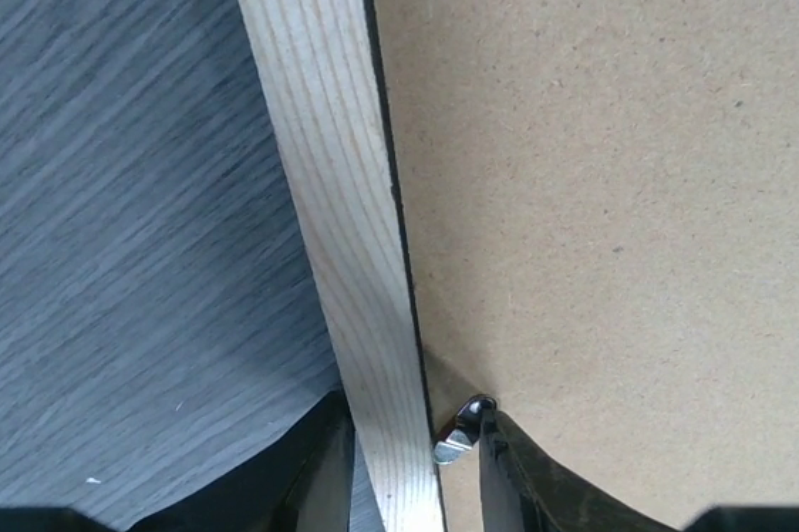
- the wood strip at column 310, row 37 separation from fingertips: 92 millimeters.
- forward gap from the jaw tips along the gripper's pointing direction to the brown backing board at column 715, row 179: 16 millimeters.
- the brown backing board at column 715, row 179 lateral displacement from the gripper axis: 58 millimeters to the right.
